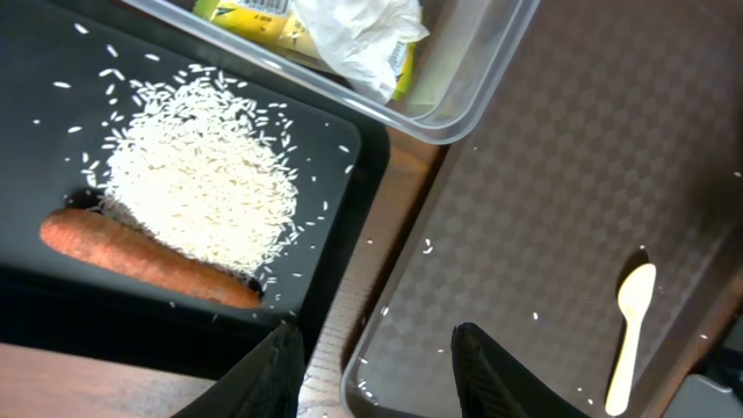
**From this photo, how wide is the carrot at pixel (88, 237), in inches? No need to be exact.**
roughly 1 in

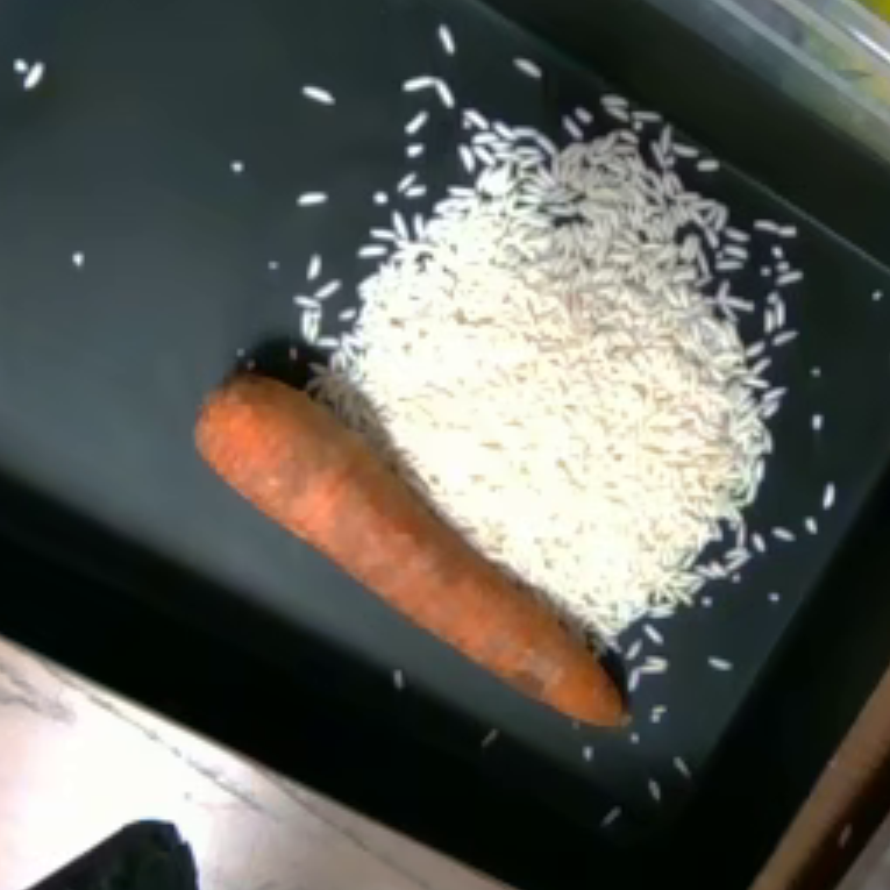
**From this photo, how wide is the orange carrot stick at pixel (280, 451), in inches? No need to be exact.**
roughly 1 in

